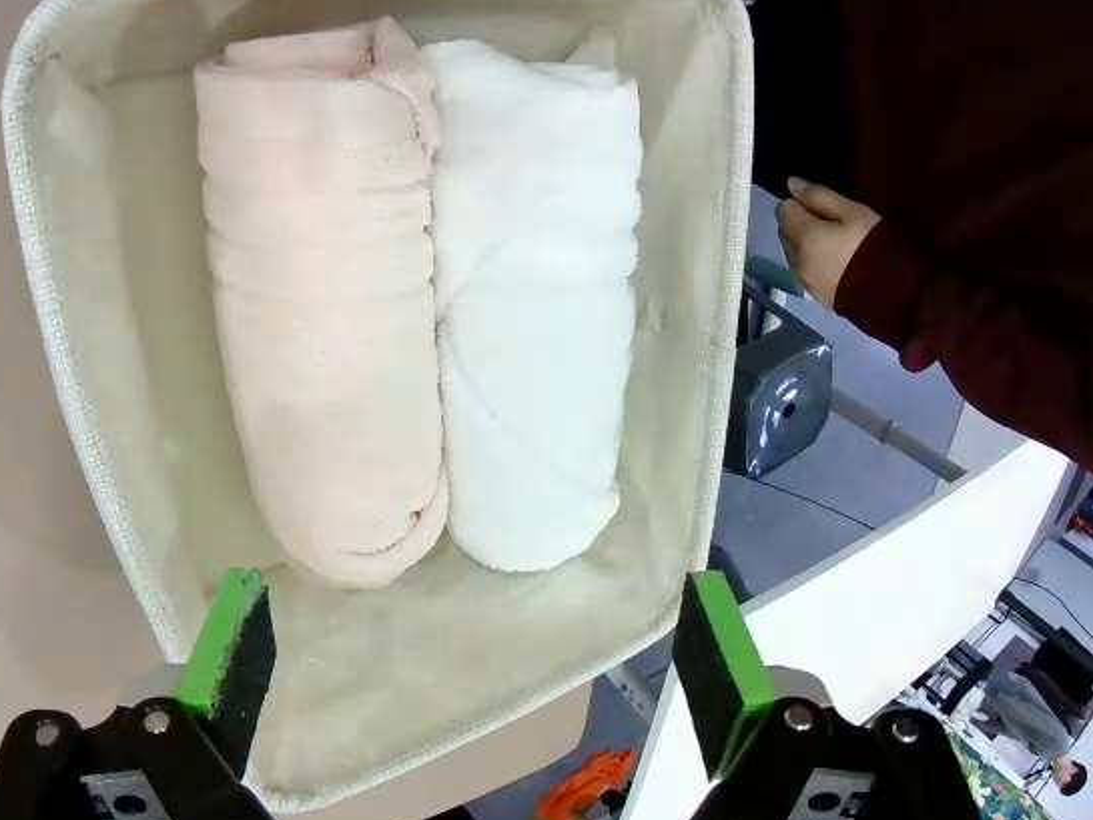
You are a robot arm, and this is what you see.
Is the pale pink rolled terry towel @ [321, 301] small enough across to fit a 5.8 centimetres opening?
No.

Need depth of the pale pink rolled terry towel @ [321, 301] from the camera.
22 centimetres, roughly.

